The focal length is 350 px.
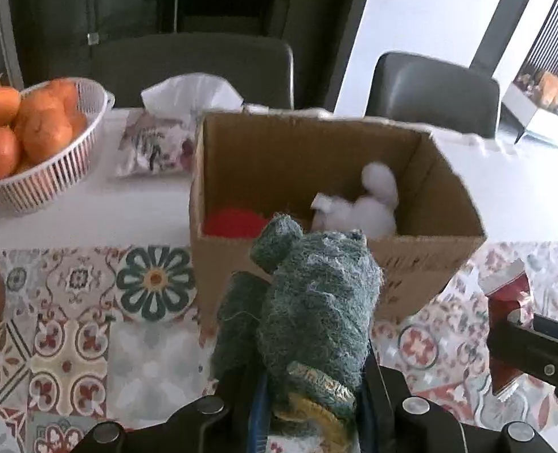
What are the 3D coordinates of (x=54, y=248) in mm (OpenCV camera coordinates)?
(-278, 21, 367)

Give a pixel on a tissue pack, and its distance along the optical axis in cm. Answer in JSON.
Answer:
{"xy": [157, 139], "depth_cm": 42.8}

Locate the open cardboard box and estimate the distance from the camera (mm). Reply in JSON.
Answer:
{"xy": [430, 275], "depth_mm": 284}

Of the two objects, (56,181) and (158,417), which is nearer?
(158,417)

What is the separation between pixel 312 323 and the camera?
94mm

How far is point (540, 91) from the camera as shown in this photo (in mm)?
1996

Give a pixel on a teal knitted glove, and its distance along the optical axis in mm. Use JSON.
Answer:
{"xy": [311, 315], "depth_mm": 96}

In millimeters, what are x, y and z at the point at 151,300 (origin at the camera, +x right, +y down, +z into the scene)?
(-135, 75, 345)

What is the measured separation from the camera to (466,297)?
396mm

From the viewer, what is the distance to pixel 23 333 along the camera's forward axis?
0.962 ft

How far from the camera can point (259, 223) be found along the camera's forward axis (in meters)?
0.325

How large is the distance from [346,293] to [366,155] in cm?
28.2

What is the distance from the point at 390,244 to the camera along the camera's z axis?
0.786ft

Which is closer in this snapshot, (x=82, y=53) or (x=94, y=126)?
(x=94, y=126)

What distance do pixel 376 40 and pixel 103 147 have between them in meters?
1.224

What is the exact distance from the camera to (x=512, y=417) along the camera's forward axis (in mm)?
292

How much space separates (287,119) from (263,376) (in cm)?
26.9

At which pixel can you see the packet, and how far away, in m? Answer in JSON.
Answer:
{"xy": [507, 292], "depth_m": 0.137}

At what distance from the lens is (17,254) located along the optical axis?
1.153 feet

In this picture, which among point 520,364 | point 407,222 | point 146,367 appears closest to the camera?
point 520,364

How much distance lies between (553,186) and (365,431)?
0.828 metres
